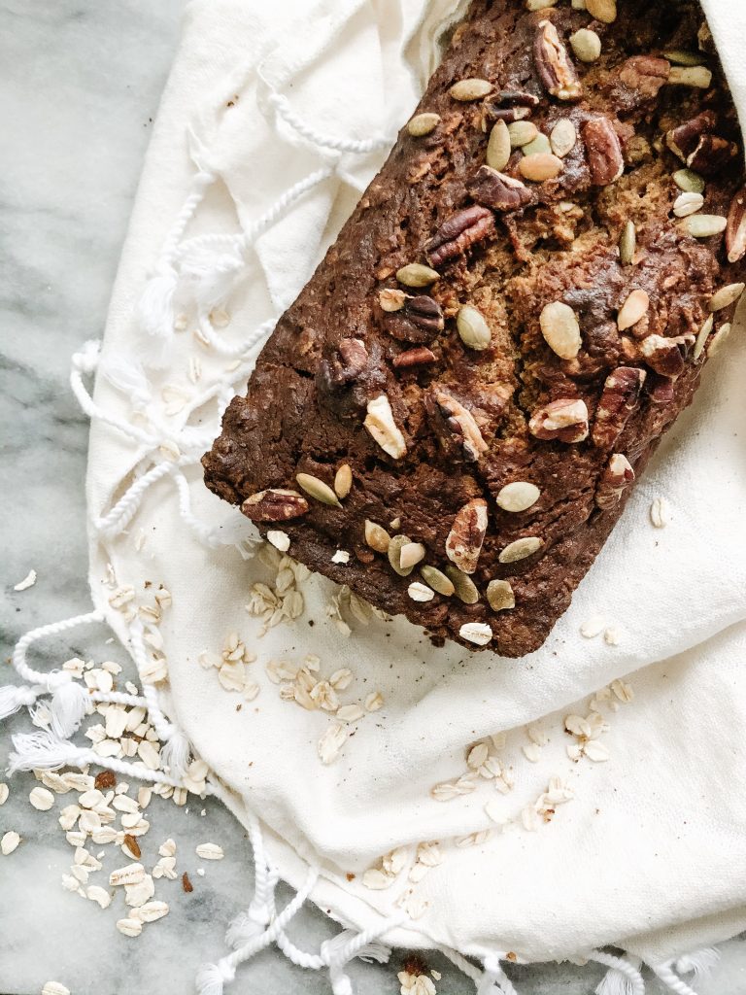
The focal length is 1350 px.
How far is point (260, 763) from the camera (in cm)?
44.6
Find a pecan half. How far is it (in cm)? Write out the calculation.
Location: (617, 404)
Edges: (598, 445), (632, 366)
Size in pixels = √((632 - 598)² + (445 - 366)²) = 86 px
Physical size ≈ 2.4 cm
Depth = focal length · physical size / size in pixels = 1350 · 2.4 / 86 = 37.7 cm
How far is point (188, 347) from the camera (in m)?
0.450
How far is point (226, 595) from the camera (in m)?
0.450
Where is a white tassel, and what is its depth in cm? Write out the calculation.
Location: (44, 752)
Edges: (11, 753), (94, 754)
Size in pixels = √((94 - 11)² + (754 - 753)²) = 83 px
Physical size ≈ 2.8 cm
Depth = focal length · physical size / size in pixels = 1350 · 2.8 / 83 = 45.5 cm
